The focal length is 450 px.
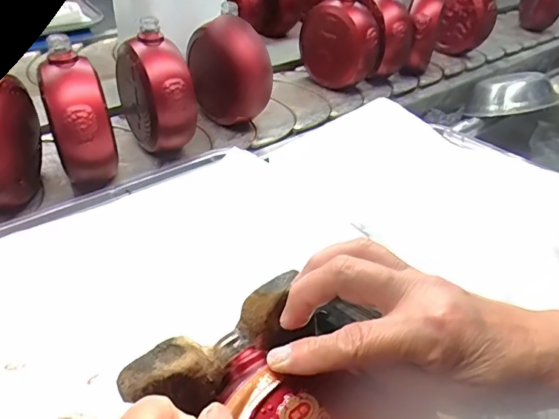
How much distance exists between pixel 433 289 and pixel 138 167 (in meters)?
0.44

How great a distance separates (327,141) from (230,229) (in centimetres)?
24.0

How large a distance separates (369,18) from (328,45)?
0.08 m

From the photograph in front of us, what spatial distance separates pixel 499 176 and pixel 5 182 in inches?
25.59

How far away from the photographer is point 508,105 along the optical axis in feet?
2.50

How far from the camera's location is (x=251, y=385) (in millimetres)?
219

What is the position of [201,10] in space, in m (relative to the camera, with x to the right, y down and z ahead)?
(-0.119, -0.302, 0.693)

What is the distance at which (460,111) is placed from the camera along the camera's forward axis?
0.92m

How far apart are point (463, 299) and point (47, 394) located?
263 millimetres

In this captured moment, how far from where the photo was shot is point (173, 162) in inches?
22.79

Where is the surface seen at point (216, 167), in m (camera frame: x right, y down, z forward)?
(-0.077, -0.051, 0.546)

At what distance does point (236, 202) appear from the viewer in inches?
22.26

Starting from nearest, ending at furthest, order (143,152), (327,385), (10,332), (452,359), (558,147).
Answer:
(452,359), (327,385), (10,332), (143,152), (558,147)

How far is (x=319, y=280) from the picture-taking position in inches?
9.22

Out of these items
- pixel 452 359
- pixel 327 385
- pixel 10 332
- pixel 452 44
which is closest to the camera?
pixel 452 359

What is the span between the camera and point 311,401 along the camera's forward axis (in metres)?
0.22

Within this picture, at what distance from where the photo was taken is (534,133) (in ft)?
2.85

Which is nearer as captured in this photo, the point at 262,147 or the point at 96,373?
the point at 96,373

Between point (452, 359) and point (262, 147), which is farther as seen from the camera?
point (262, 147)

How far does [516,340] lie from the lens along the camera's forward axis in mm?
212

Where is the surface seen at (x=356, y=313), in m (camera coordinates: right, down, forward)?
(0.040, 0.053, 0.233)

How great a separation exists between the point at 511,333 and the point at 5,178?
460 millimetres
